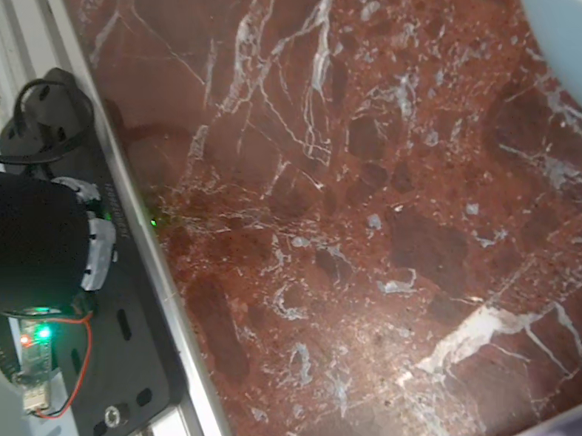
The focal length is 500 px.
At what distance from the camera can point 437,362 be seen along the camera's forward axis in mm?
178

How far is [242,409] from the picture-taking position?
221 millimetres

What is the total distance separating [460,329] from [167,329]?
141 mm

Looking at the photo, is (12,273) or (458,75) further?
(12,273)

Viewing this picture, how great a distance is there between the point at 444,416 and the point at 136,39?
0.239 m

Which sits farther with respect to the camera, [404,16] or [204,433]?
[204,433]

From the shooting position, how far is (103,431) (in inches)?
9.85

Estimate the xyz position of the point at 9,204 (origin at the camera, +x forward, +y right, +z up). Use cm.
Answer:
(22.6, -12.3, 0.5)

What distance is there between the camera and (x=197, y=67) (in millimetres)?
258

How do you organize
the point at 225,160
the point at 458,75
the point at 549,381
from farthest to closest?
1. the point at 225,160
2. the point at 458,75
3. the point at 549,381

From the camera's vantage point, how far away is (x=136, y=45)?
0.285 meters

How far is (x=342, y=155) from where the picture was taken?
0.685 ft

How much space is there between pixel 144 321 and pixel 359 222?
0.382 ft

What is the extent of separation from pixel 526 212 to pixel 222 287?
135mm

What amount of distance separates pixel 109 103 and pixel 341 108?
148mm

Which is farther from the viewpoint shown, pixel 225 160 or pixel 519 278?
pixel 225 160

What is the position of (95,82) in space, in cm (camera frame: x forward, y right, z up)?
(30.0, -11.3, 7.3)

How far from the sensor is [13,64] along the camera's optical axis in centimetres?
34.6

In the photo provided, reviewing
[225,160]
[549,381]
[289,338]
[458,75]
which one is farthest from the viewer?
[225,160]

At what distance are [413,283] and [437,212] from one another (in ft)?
0.087

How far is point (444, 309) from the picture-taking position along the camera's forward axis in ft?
0.588

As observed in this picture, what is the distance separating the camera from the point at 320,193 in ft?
0.696

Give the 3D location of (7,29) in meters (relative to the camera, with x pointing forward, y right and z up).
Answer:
(0.355, -0.193, 0.120)
